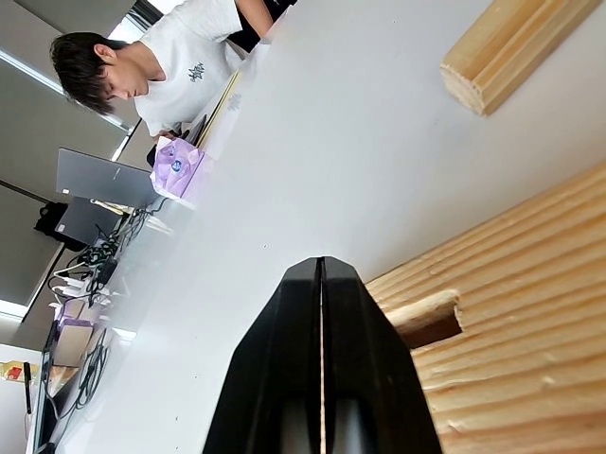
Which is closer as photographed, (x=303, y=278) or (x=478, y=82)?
(x=303, y=278)

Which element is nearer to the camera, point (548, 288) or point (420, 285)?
point (548, 288)

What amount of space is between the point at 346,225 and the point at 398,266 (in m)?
0.052

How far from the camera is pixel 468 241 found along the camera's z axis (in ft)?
0.316

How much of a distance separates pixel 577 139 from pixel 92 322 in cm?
80.7

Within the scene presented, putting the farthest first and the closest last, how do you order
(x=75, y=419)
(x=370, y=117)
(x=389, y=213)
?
1. (x=75, y=419)
2. (x=370, y=117)
3. (x=389, y=213)

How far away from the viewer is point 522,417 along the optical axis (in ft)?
0.238

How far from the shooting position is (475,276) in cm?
9.1

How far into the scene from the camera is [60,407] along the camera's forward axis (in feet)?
1.715

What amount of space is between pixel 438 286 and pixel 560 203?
0.041 m

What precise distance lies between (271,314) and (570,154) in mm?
110

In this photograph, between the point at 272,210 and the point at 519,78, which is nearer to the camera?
the point at 519,78

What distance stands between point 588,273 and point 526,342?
0.023 m

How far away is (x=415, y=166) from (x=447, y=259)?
0.058 meters

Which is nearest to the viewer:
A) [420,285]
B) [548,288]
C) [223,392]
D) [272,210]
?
[223,392]

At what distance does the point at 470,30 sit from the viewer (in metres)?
0.126

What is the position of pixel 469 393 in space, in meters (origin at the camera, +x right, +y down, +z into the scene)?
(0.045, 0.042, 0.082)

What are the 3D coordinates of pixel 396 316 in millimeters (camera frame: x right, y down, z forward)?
(31, 26, 107)

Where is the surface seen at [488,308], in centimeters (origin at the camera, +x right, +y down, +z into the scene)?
(5.2, 1.9, 8.6)

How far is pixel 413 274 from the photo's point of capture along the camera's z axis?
10.6 centimetres

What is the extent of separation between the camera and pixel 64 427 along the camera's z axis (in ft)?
1.433

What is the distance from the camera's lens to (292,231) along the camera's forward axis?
19.6 centimetres

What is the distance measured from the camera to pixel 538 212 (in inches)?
3.38
